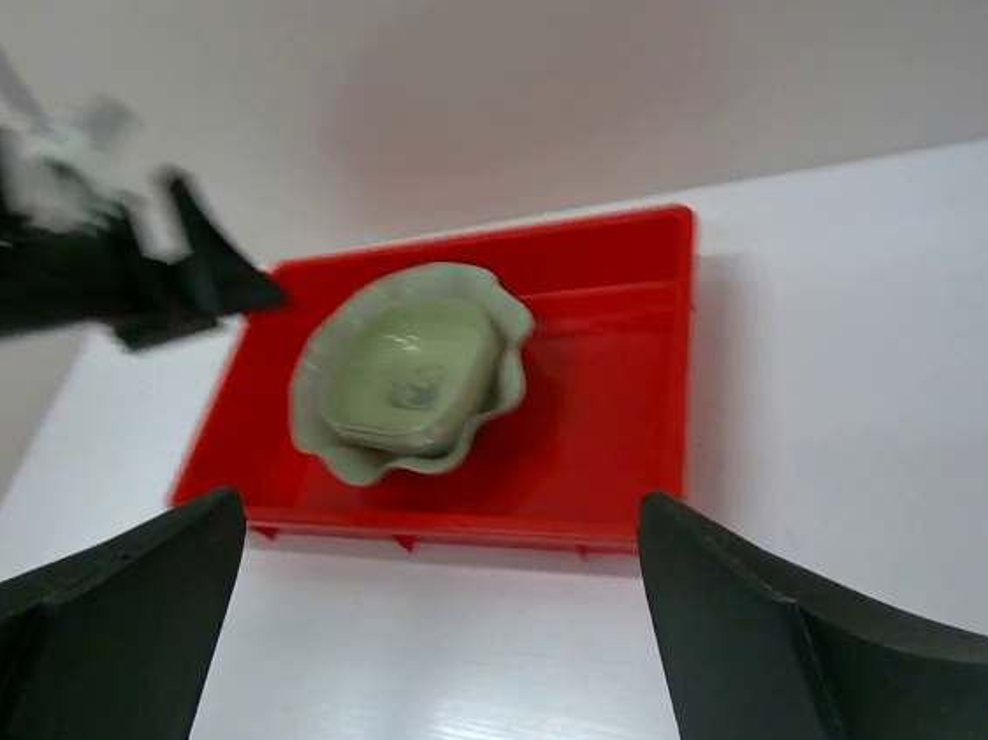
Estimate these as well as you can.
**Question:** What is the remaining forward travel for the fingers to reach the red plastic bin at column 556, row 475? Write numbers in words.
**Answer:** Two hundred forty-one millimetres

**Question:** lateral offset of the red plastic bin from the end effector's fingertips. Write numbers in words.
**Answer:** Right: seventy-eight millimetres

